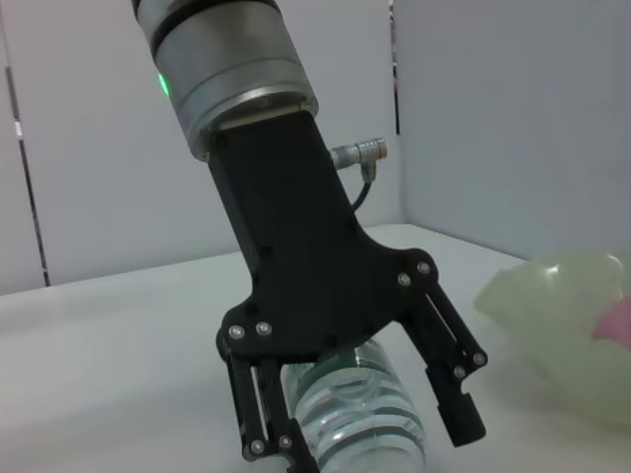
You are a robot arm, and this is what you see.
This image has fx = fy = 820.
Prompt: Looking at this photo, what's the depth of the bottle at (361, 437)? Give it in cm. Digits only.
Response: 34.2

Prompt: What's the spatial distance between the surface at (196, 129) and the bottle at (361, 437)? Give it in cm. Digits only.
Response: 14.4

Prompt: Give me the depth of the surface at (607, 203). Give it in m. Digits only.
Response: 0.648

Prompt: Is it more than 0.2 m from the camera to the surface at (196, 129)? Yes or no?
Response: yes

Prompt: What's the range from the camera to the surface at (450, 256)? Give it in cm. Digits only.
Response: 79.0

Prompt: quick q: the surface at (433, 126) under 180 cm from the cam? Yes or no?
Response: yes

